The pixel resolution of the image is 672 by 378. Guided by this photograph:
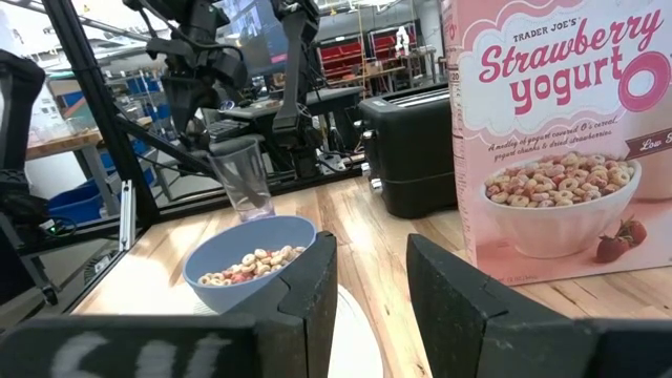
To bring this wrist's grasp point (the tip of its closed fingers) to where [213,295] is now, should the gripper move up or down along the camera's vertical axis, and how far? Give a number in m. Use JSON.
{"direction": "down", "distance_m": 0.081}

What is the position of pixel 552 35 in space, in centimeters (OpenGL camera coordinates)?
(15.1, 11.2, -24.6)

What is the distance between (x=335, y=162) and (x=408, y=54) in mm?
3504

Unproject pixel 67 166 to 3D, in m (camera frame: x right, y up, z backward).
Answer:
(-1.833, 0.155, -2.260)

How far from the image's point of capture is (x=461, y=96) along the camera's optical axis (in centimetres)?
27.3

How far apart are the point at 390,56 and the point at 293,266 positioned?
4193 millimetres

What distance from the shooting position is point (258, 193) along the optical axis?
22.18 inches

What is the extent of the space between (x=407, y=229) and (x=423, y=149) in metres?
0.114

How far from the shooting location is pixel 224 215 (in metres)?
0.706

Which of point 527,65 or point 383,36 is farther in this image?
point 383,36

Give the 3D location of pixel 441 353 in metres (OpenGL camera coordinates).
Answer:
(0.025, -0.041, -0.087)

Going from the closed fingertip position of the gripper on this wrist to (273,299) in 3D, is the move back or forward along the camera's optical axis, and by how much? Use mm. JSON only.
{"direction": "back", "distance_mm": 44}

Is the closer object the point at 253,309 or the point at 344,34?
the point at 253,309

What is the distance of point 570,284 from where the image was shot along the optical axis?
32.5 centimetres

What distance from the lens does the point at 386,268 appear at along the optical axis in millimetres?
415

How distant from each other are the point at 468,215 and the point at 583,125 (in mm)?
116

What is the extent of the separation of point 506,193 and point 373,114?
0.251 meters

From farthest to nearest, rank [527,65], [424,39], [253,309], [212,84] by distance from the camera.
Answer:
[424,39], [212,84], [527,65], [253,309]

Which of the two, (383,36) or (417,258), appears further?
(383,36)

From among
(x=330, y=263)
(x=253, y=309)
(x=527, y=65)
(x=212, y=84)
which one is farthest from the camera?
(x=212, y=84)

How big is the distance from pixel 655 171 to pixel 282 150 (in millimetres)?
645

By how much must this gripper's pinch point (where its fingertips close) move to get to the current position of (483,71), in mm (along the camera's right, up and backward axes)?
(96, 109, -153)

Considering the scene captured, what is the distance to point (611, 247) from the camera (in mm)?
311

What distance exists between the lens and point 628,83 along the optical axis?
0.836ft

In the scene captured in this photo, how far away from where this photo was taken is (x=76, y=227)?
79.6 centimetres

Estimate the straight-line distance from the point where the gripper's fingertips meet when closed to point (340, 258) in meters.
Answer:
0.355

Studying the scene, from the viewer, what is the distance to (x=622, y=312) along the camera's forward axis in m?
0.284
